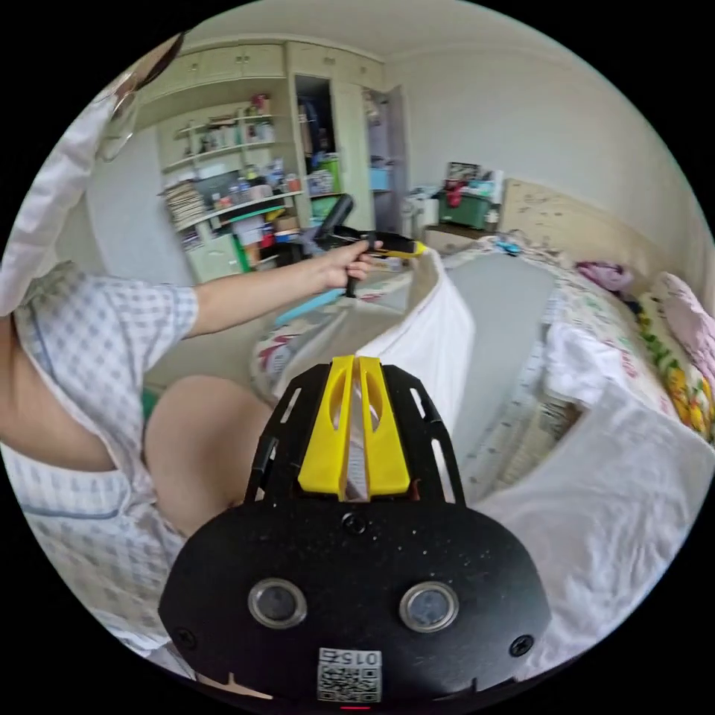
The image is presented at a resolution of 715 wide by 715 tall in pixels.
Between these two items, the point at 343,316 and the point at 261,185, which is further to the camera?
the point at 261,185

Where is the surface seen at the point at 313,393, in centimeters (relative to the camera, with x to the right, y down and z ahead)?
(-2.0, 1.4, 9.1)

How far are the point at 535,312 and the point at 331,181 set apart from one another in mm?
2067

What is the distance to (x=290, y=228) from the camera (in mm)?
1686

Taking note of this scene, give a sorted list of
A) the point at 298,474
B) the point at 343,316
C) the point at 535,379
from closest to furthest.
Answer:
the point at 298,474
the point at 535,379
the point at 343,316

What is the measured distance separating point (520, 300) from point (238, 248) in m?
2.117

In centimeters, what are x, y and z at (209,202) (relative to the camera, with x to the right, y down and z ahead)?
(-124.5, -132.7, 117.5)

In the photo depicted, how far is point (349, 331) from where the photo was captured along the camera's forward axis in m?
0.500

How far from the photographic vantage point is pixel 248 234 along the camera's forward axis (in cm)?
162.5

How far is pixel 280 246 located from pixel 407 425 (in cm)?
232.1

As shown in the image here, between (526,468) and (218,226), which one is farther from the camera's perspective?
(218,226)

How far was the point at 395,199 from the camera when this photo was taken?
6.747ft

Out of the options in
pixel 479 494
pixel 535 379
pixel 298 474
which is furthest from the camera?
pixel 535 379

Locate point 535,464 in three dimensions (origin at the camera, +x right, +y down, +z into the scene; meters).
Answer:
(0.290, 0.168, 0.243)

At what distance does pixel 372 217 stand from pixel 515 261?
1707 millimetres

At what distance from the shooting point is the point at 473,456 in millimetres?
267

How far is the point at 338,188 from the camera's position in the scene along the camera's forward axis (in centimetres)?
166.0

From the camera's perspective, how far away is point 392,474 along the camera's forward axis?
0.061 metres

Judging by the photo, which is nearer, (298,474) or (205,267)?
(298,474)

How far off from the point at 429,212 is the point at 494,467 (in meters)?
2.003

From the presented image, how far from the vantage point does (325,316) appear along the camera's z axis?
56.4 cm

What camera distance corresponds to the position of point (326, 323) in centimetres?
53.2

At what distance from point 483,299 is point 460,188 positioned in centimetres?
149.6
